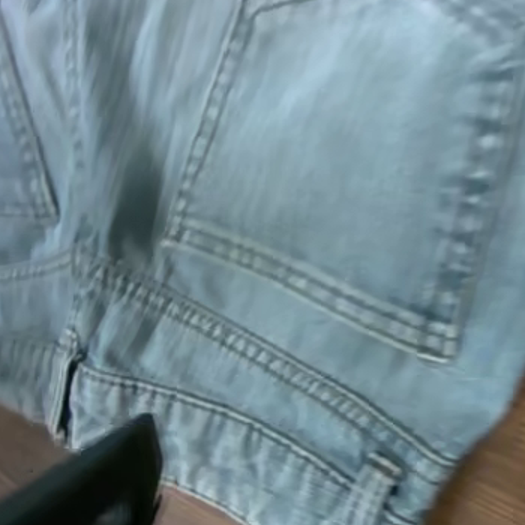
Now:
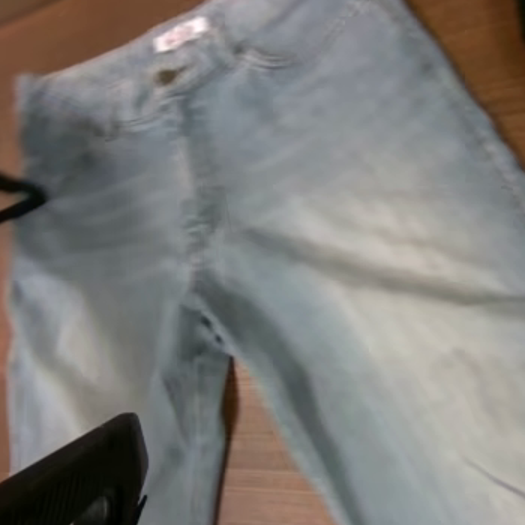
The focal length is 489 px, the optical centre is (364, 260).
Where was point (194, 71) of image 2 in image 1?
out of view
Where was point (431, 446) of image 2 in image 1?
out of view
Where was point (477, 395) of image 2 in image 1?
out of view
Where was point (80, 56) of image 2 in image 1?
out of view
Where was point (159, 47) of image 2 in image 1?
out of view
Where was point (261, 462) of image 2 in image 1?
out of view
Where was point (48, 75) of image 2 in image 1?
out of view
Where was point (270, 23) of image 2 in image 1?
out of view
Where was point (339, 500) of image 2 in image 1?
out of view
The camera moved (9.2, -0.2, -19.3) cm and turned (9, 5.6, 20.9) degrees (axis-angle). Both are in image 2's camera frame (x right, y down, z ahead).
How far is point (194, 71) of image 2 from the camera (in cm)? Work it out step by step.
Same point in image 1: out of view, so can't triangulate
Depth ≈ 42.6 cm
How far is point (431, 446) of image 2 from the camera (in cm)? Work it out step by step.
Same point in image 1: out of view, so can't triangulate
Depth ≈ 31.7 cm
